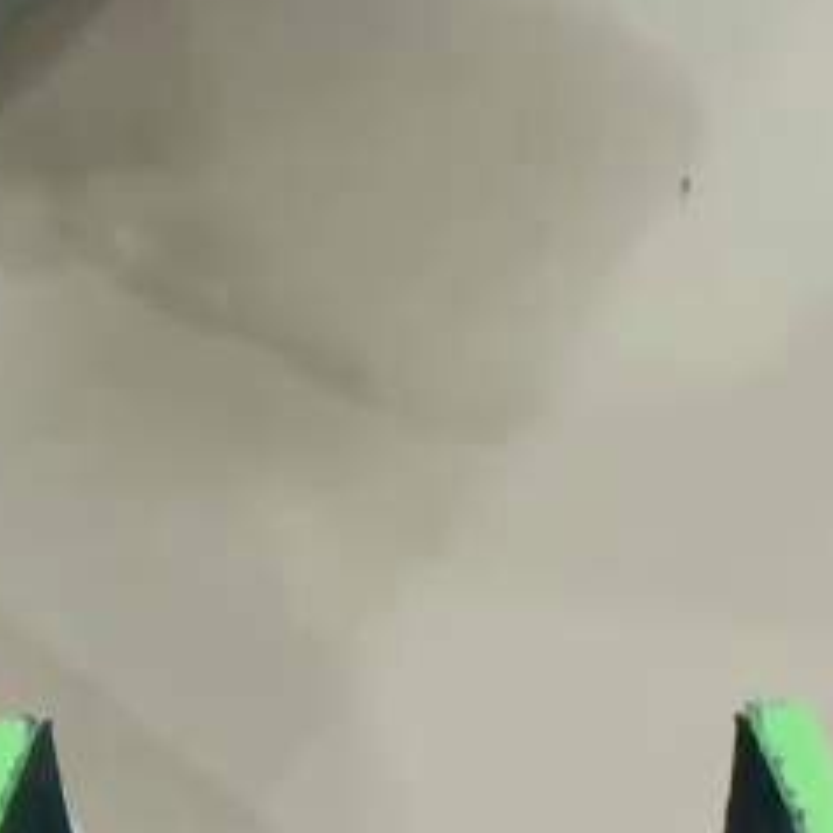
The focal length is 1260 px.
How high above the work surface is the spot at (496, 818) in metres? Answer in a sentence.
Relative to the work surface, the height of the spot at (496, 818) is 0.000 m.
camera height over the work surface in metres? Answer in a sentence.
The camera is 0.481 m above the work surface.
